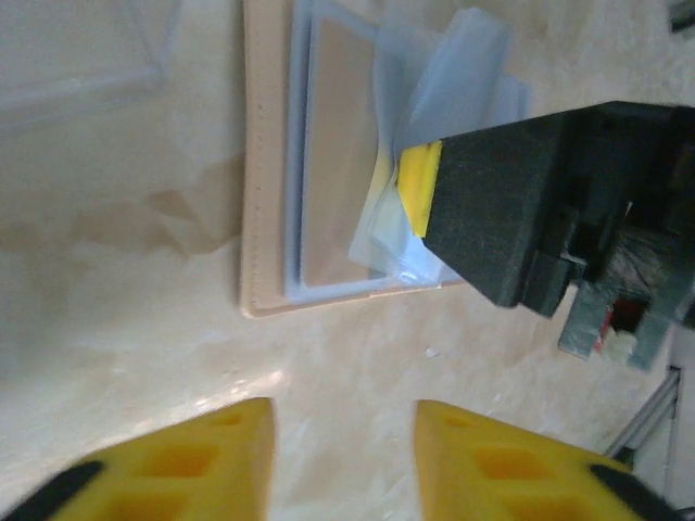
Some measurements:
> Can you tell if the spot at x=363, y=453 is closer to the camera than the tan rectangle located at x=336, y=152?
no
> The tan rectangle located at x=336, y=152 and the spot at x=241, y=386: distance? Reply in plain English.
The tan rectangle located at x=336, y=152 and the spot at x=241, y=386 sit about 8.6 centimeters from each other.
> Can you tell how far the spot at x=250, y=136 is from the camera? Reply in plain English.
Along the camera's viewing axis, the spot at x=250, y=136 is 13.3 centimeters out.
